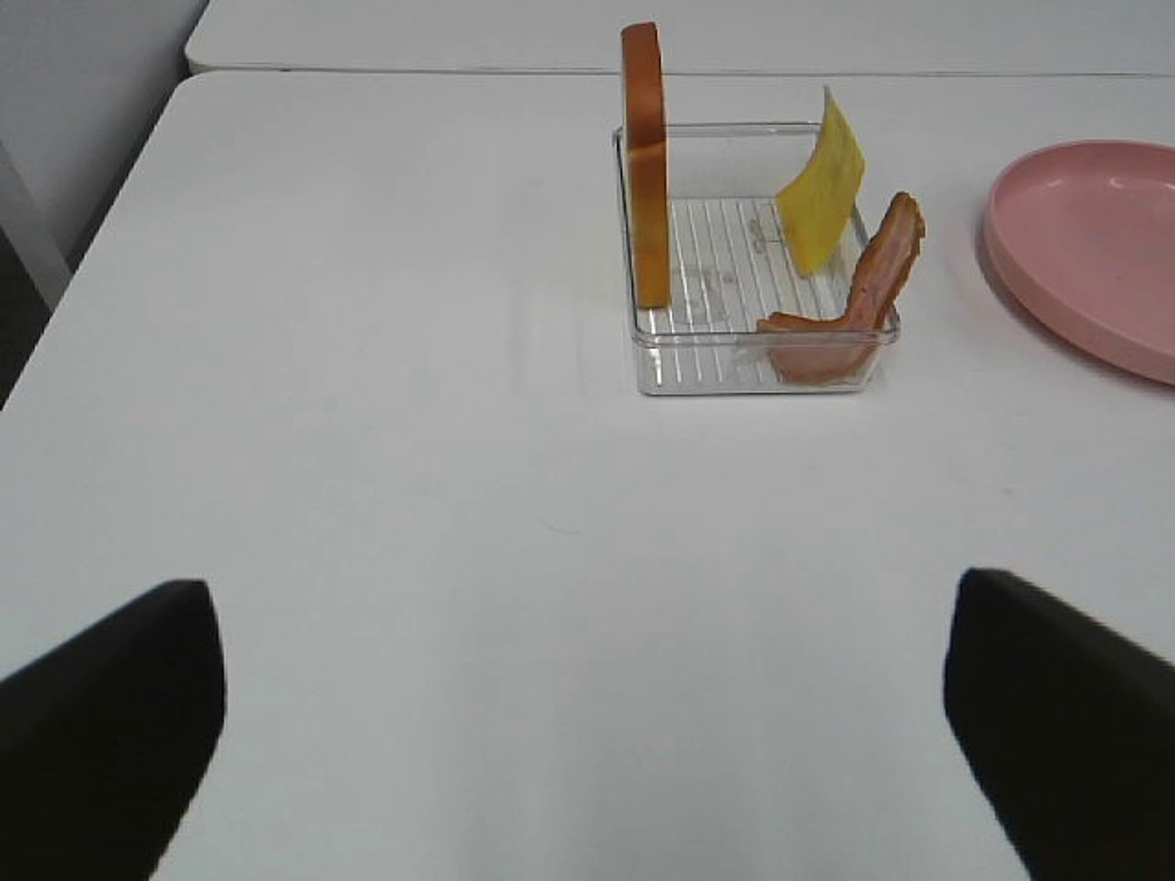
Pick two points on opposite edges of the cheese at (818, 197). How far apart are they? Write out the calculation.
Physical span ~ 8.6 cm
Edge pixels: (791, 258), (851, 126)
Span in pixels = sqrt((851 - 791)**2 + (258 - 126)**2) = 145 px
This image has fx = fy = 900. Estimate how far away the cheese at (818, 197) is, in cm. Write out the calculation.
Depth = focal length * physical span / span in pixels = 900 * 8.6 / 145 = 53.4 cm
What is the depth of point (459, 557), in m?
0.41
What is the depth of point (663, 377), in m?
0.48
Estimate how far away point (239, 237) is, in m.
0.56
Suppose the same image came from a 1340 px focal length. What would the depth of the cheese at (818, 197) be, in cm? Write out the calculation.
Depth = focal length * physical span / span in pixels = 1340 * 8.6 / 145 = 79.5 cm
